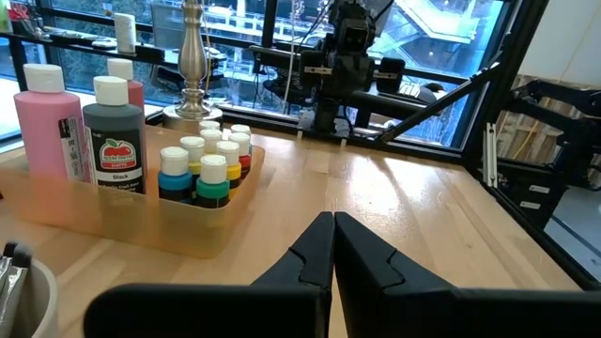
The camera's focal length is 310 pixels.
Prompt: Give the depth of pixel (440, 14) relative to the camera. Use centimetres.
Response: Close to 315.6 centimeters.

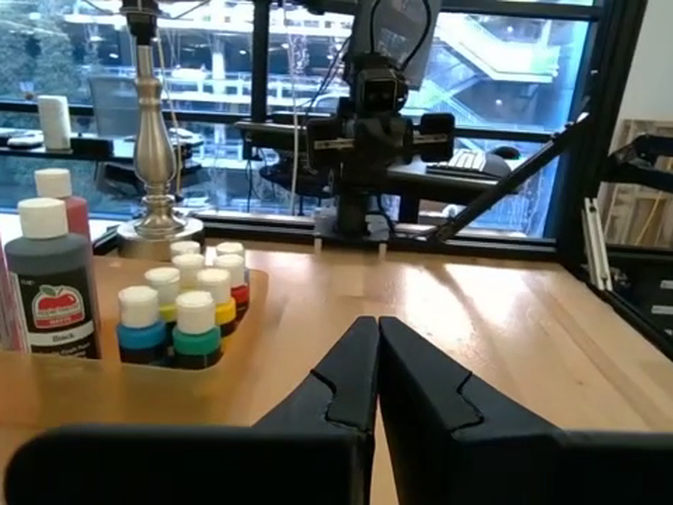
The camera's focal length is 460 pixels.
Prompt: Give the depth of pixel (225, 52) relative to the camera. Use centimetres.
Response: Close to 330.6 centimeters.

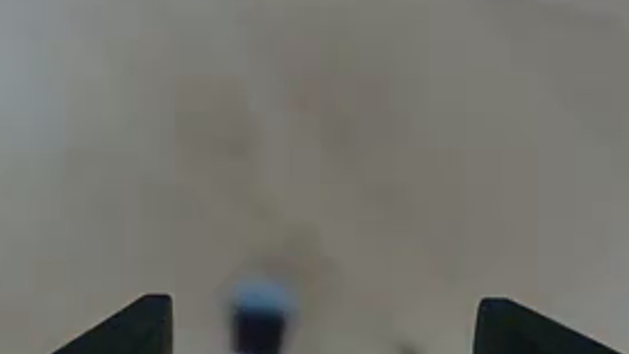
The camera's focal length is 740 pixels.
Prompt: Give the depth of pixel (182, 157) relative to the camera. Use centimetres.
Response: Close to 12.2 centimeters.

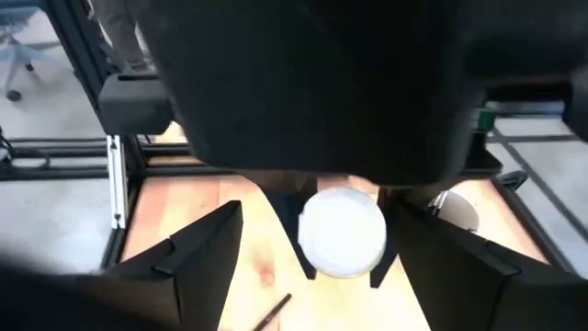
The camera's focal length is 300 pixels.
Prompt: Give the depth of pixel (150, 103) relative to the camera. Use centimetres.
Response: Close to 10.4 centimeters.

